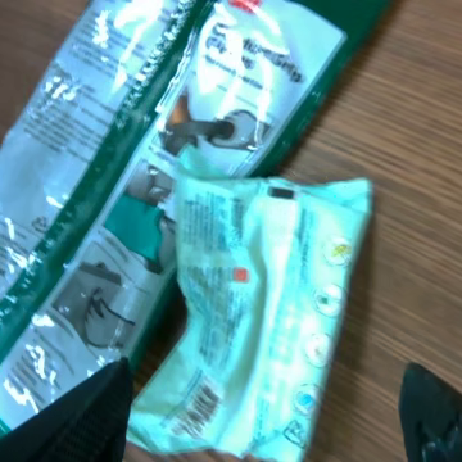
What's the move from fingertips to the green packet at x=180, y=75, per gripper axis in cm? 4.1 centimeters to the left, then 5.6 centimeters up, then 13.5 centimeters forward
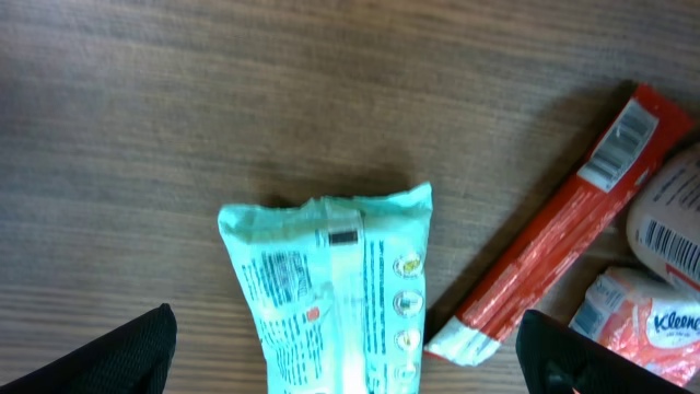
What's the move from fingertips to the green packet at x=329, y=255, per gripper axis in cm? 0.6 centimeters to the left, then 0.0 centimeters up, then 3.4 centimeters forward
